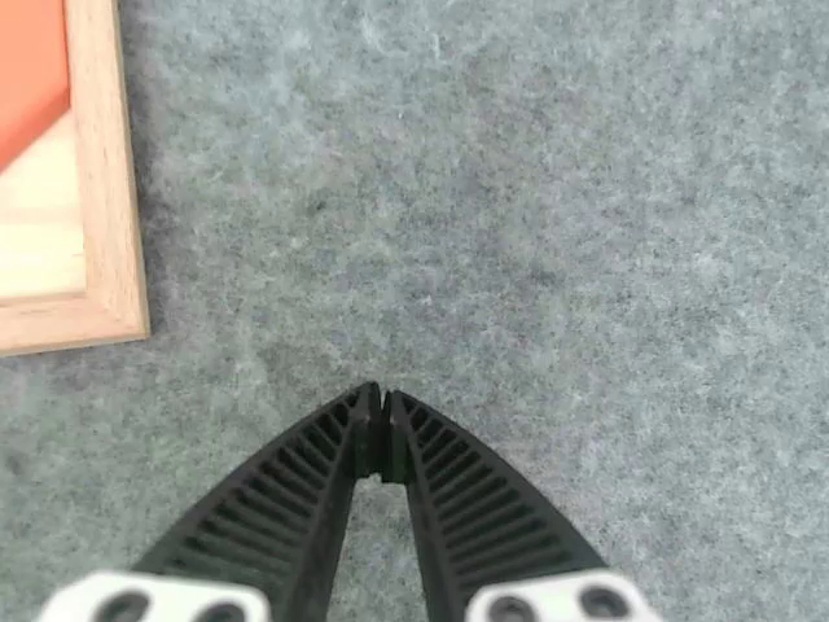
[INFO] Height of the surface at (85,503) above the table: 0.0cm
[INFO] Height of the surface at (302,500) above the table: 4.6cm
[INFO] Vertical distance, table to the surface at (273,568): 5.9cm
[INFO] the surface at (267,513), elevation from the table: 4.8cm
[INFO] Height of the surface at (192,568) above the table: 5.8cm
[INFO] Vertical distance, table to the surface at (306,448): 3.4cm
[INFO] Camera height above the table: 14.6cm
